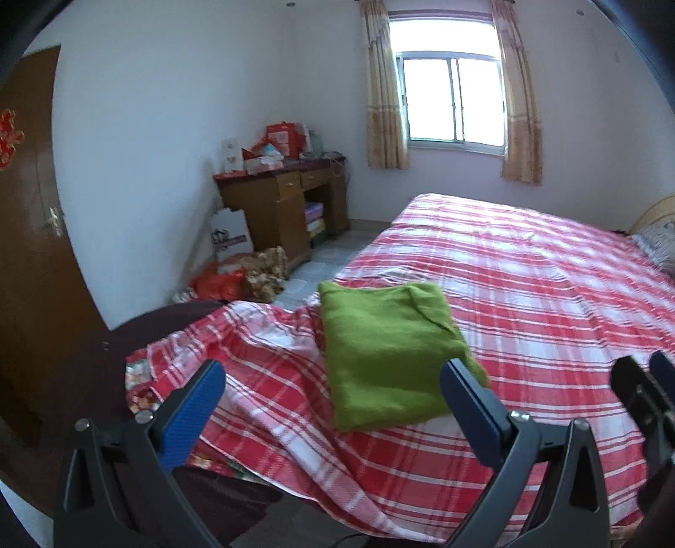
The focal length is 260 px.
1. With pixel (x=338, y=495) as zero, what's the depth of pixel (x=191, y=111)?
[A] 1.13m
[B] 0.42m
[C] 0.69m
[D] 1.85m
A
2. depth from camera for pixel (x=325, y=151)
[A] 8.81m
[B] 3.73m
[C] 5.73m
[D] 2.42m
D
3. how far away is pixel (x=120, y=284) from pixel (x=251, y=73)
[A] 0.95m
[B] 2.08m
B
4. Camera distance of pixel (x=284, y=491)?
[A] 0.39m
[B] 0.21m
B
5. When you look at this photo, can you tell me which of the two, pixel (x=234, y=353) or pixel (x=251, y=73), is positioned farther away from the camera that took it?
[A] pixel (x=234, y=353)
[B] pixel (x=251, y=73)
B
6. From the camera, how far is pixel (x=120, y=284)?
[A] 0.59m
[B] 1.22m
B
